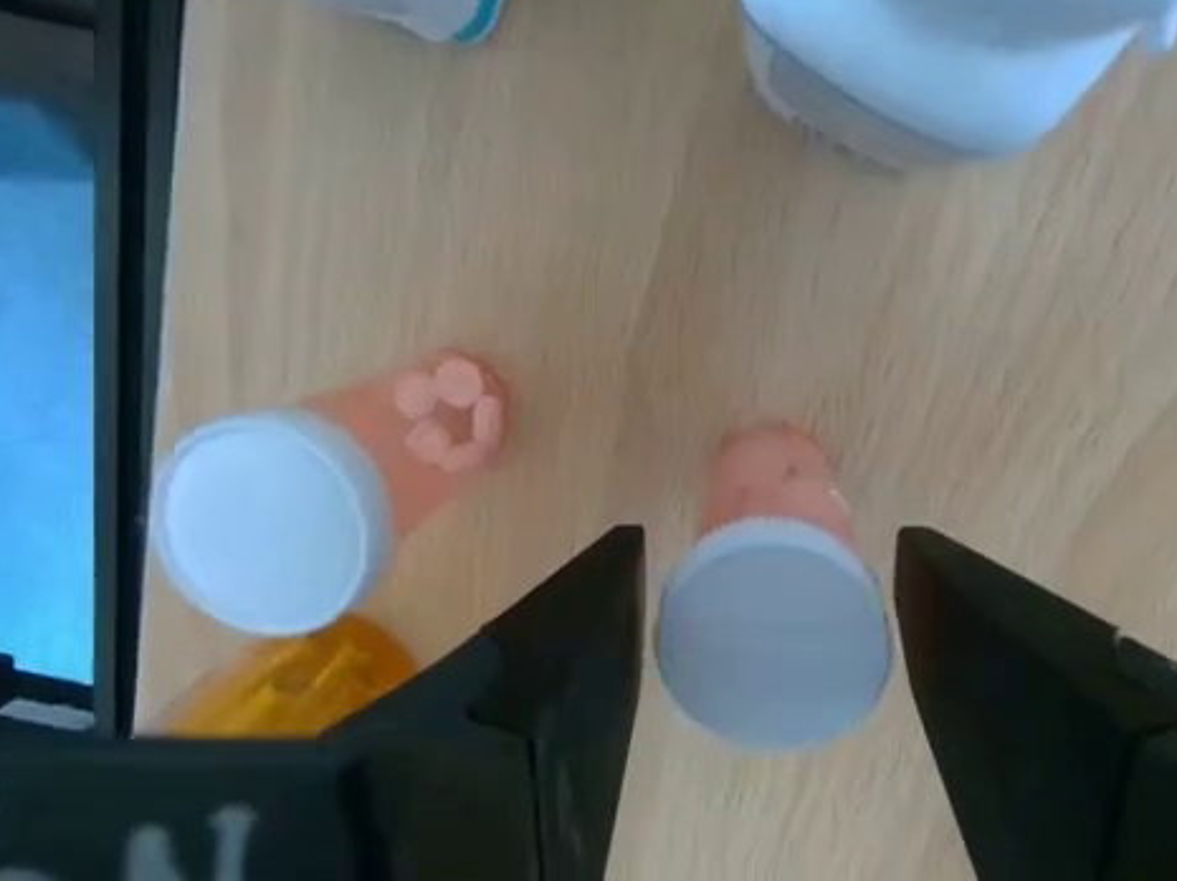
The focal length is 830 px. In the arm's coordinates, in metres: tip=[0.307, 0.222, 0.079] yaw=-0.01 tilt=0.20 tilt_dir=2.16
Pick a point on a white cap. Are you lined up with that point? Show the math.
White cap: pixel (272, 505)
Where the gripper would land: (783, 562)
Error right in the image ≈ -0.057 m
Error up in the image ≈ 0.012 m
Image right, in the arm's axes = (cos(yaw), sin(yaw)) = (cos(-0.01), sin(-0.01)) = (1.000, -0.010)
Image up, in the arm's axes = (-sin(yaw), cos(yaw)) = (0.010, 1.000)
Move = error right × image right + error up × image up = -0.057 × (1.000, -0.010) + 0.012 × (0.010, 1.000) = (-0.057, 0.013) m
Target = tip + move = (0.307, 0.222) + (-0.057, 0.013) = (0.250, 0.235) m
Distance to move = √((-0.057)² + 0.013²) = 0.058 m
Lined up (within 0.02 m)? 0.058 ≥ 0.02, so no
